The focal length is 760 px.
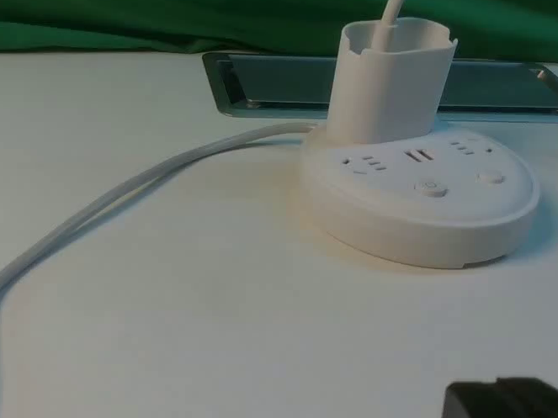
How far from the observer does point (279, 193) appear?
460 mm

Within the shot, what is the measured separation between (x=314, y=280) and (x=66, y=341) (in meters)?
0.13

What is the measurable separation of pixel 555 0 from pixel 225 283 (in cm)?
42.8

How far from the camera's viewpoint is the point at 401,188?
41.6cm

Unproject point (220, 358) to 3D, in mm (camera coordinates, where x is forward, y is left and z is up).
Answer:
(333, 26, -66)

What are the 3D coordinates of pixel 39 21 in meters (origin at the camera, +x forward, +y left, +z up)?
(0.595, 0.189, 0.149)

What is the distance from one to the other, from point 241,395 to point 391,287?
0.11m

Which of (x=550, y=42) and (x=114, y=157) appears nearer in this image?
(x=114, y=157)

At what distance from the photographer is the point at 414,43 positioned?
46.4 cm

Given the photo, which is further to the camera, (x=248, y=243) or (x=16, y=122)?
(x=16, y=122)

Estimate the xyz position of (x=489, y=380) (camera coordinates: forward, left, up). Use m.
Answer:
(0.345, -0.093, -0.076)

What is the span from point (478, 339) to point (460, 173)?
0.11 m

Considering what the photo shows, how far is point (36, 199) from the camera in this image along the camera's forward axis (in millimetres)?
421

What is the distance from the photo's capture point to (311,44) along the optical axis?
638mm

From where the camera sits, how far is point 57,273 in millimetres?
366

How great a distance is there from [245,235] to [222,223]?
0.053 feet

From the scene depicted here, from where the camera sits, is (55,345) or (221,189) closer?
(55,345)

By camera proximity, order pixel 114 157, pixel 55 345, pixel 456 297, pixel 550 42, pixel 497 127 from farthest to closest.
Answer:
pixel 550 42 → pixel 497 127 → pixel 114 157 → pixel 456 297 → pixel 55 345

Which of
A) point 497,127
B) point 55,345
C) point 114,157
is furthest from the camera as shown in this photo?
point 497,127

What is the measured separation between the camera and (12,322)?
33.3 cm

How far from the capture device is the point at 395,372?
0.34m

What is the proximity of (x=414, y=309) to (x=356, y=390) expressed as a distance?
69mm

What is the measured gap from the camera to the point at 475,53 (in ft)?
2.18
